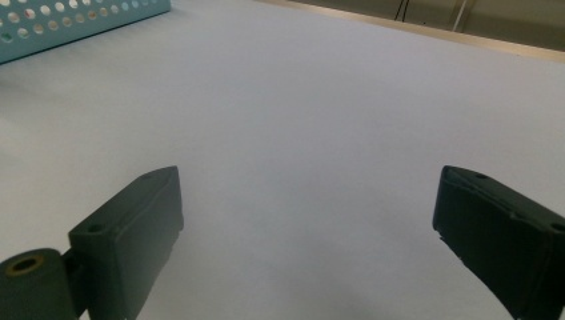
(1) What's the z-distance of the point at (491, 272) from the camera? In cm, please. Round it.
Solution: 7 centimeters
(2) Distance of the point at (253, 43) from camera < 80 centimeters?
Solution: yes
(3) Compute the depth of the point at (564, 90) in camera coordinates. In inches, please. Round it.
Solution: 10 inches
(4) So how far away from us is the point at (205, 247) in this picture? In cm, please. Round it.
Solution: 15 centimeters
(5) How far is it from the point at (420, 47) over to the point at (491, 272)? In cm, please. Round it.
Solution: 32 centimeters
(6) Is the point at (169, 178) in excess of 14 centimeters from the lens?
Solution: no
